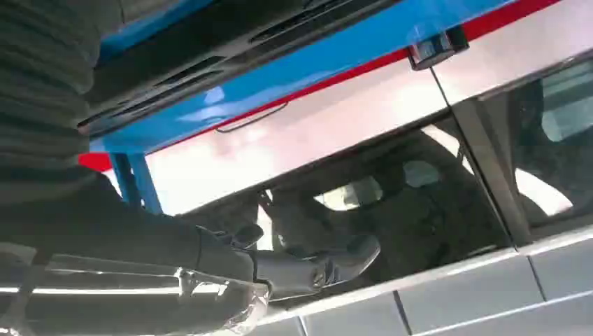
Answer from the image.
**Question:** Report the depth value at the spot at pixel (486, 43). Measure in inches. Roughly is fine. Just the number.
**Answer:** 26

